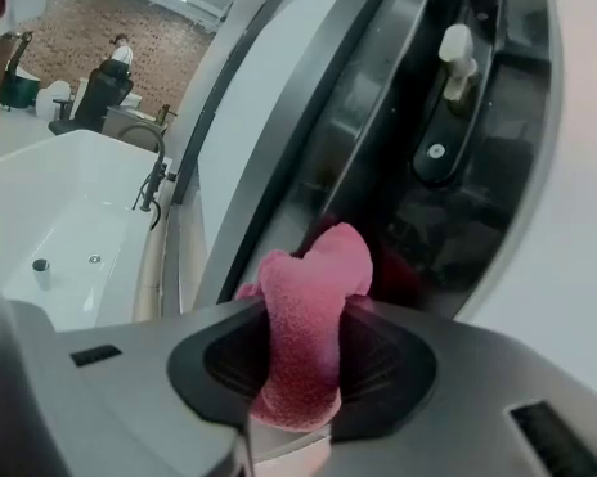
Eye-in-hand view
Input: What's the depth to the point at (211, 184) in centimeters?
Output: Roughly 76.6cm.
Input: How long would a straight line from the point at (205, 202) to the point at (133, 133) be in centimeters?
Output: Roughly 114.7cm.
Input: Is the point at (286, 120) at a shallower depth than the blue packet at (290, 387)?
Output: Not in the image.
